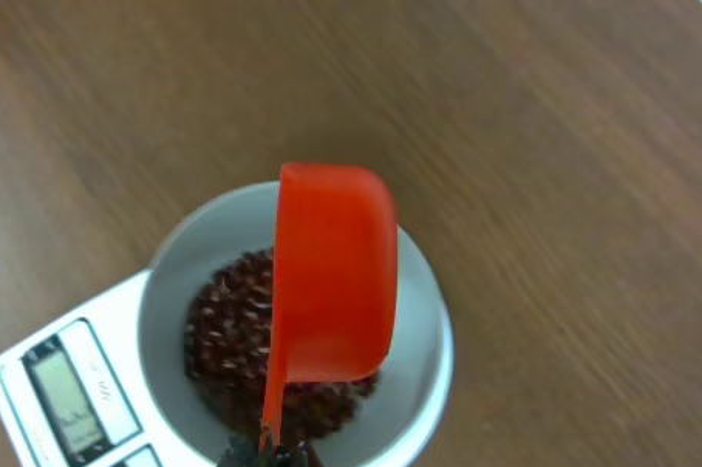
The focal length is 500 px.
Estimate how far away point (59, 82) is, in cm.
33.1
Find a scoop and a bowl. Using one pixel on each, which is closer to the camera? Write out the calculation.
Scoop: at (336, 215), depth ≈ 10.7 cm
Bowl: at (370, 449), depth ≈ 19.1 cm
Depths: 10.7 < 19.1
Closer to the camera: scoop
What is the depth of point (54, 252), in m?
0.296
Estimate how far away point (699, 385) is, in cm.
27.4
